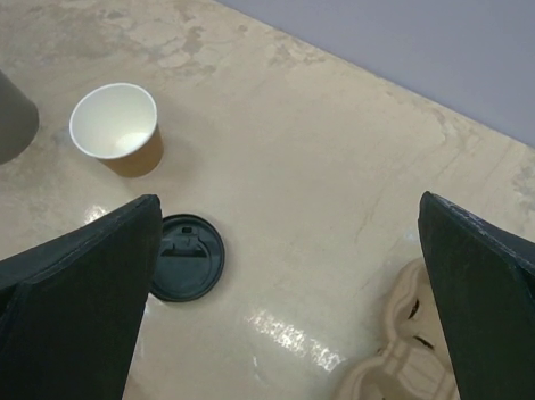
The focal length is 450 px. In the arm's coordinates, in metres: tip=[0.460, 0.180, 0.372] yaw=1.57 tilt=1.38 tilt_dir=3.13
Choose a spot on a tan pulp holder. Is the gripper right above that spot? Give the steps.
Tan pulp holder: at (410, 381)
Spot straight below the gripper: (283, 334)
Error right in the image ~ 0.109 m
Error up in the image ~ -0.046 m
Image right, in the arm's axes = (cos(yaw), sin(yaw)) = (cos(1.57), sin(1.57)) = (0.001, 1.000)
Image up, in the arm's axes = (-sin(yaw), cos(yaw)) = (-1.000, 0.001)
Move = error right * image right + error up * image up = 0.109 * (0.001, 1.000) + (-0.046) * (-1.000, 0.001) = (0.046, 0.109) m
Goal = tip + move = (0.460, 0.180) + (0.046, 0.109) = (0.506, 0.289) m
Length of the move = sqrt(0.046**2 + 0.109**2) = 0.118 m
Lined up (within 0.02 m)? 0.118 >= 0.02, so no
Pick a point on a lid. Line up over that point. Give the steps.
Lid: at (189, 265)
Spot straight below the gripper: (283, 334)
Error right in the image ~ -0.100 m
Error up in the image ~ 0.068 m
Image right, in the arm's axes = (cos(yaw), sin(yaw)) = (cos(1.57), sin(1.57)) = (0.001, 1.000)
Image up, in the arm's axes = (-sin(yaw), cos(yaw)) = (-1.000, 0.001)
Move = error right * image right + error up * image up = -0.100 * (0.001, 1.000) + 0.068 * (-1.000, 0.001) = (-0.068, -0.100) m
Goal = tip + move = (0.460, 0.180) + (-0.068, -0.100) = (0.392, 0.080) m
Length of the move = sqrt((-0.068)**2 + (-0.100)**2) = 0.121 m
Already lined up (within 0.02 m)? 0.121 >= 0.02, so no
